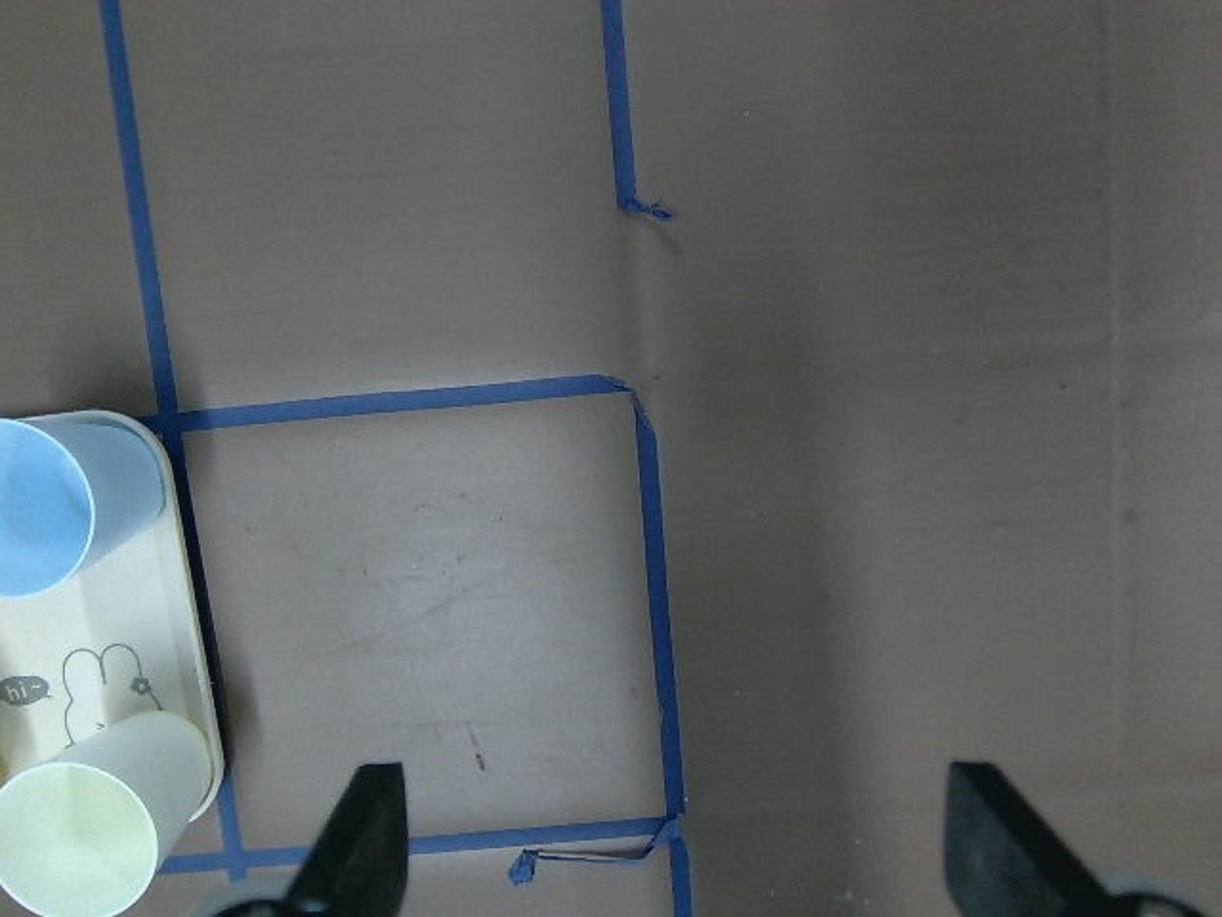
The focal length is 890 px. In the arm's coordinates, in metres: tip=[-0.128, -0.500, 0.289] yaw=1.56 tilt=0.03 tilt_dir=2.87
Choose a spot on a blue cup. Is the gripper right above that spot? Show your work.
Blue cup: pixel (69, 507)
Going straight down, the gripper lands at: (639, 527)
Offset right in the picture: about -0.289 m
Offset up in the picture: about 0.019 m
Picture right, in the arm's axes = (cos(yaw), sin(yaw)) = (cos(1.56), sin(1.56)) = (0.011, 1.000)
Picture up, in the arm's axes = (-sin(yaw), cos(yaw)) = (-1.000, 0.011)
Move = offset right * picture right + offset up * picture up = -0.289 * (0.011, 1.000) + 0.019 * (-1.000, 0.011) = (-0.022, -0.289) m
Target = tip + move = (-0.128, -0.500) + (-0.022, -0.289) = (-0.150, -0.789) m
Length of the move = sqrt((-0.022)^2 + (-0.289)^2) = 0.290 m
Lined up (within 0.02 m)? 0.290 >= 0.02, so no
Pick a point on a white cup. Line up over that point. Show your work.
White cup: pixel (96, 816)
Going straight down, the gripper lands at: (639, 527)
Offset right in the picture: about -0.282 m
Offset up in the picture: about -0.141 m
Picture right, in the arm's axes = (cos(yaw), sin(yaw)) = (cos(1.56), sin(1.56)) = (0.011, 1.000)
Picture up, in the arm's axes = (-sin(yaw), cos(yaw)) = (-1.000, 0.011)
Move = offset right * picture right + offset up * picture up = -0.282 * (0.011, 1.000) + (-0.141) * (-1.000, 0.011) = (0.138, -0.284) m
Target = tip + move = (-0.128, -0.500) + (0.138, -0.284) = (0.010, -0.784) m
Length of the move = sqrt(0.138^2 + (-0.284)^2) = 0.316 m
Lined up already (within 0.02 m)? 0.316 >= 0.02, so no
